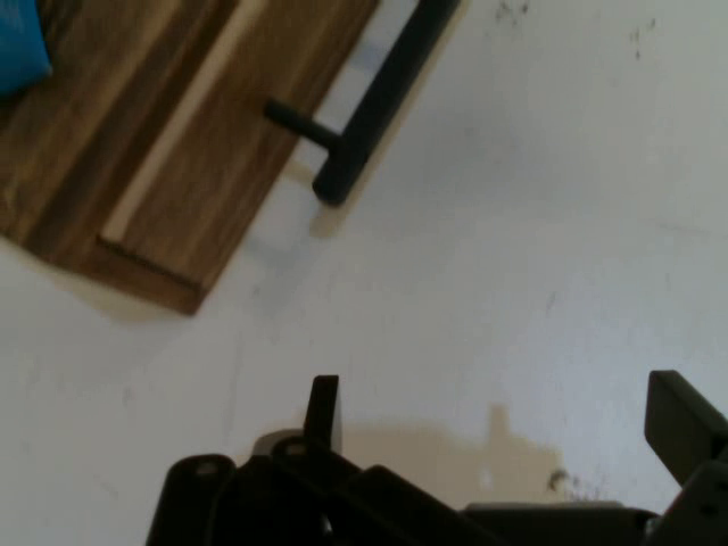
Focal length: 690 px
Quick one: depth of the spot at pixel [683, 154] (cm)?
37

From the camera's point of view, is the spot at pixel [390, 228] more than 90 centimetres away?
No

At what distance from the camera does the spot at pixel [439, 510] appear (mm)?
102

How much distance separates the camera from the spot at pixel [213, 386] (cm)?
38

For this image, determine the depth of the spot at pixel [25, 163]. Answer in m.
0.27

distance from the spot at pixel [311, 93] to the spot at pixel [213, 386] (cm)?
17

